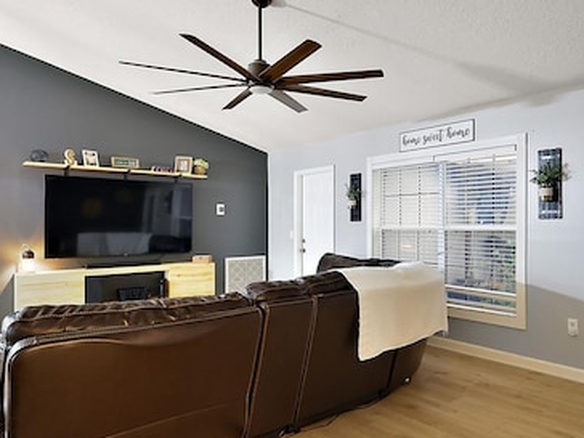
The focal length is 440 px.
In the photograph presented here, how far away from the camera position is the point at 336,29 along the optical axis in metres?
3.33

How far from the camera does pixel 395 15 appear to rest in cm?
299

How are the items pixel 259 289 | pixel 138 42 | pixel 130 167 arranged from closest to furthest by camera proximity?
pixel 259 289 → pixel 138 42 → pixel 130 167

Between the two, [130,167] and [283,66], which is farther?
[130,167]

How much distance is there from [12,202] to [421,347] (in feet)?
15.6

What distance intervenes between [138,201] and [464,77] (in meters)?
4.28

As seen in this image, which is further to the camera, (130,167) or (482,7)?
(130,167)

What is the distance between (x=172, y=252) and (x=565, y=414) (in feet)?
16.6

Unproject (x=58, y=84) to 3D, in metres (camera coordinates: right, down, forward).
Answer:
(-2.66, -1.57, 5.69)

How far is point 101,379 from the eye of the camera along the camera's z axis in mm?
1880

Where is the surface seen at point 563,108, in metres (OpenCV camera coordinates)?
(2.25, -0.92, 3.33)

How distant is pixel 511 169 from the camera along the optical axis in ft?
12.4

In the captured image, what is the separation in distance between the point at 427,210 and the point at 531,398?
2.20 m

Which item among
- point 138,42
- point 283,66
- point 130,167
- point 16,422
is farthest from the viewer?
point 130,167

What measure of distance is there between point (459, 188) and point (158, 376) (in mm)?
3331

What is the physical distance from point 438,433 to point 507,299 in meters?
1.79

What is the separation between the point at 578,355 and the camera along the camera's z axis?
319 centimetres

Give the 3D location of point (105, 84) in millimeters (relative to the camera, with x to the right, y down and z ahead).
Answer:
(-2215, -1643, 5850)

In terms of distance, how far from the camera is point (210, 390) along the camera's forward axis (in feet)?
7.13

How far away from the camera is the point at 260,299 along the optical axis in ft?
7.42

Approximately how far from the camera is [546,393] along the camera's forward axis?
9.77 feet

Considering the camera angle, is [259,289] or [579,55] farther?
[579,55]

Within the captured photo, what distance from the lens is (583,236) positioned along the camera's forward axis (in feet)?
10.5
